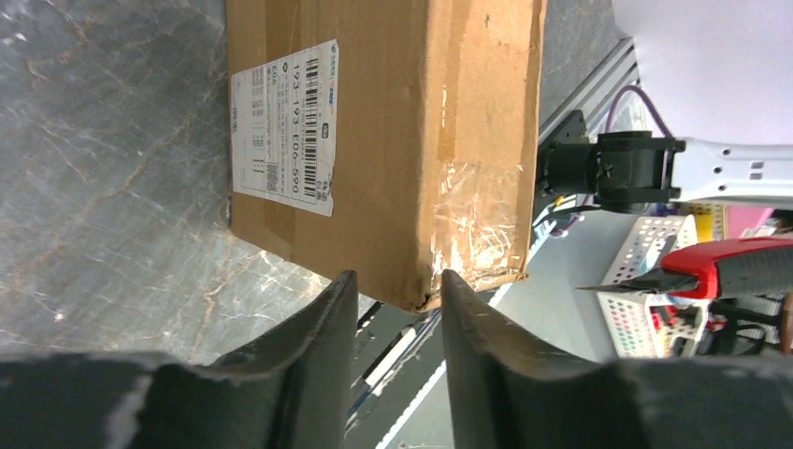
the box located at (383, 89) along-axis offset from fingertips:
0.050 m
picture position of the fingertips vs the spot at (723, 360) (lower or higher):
higher
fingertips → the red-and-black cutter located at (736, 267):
0.119 m
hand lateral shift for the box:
0.005 m left
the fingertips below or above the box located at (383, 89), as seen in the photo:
below
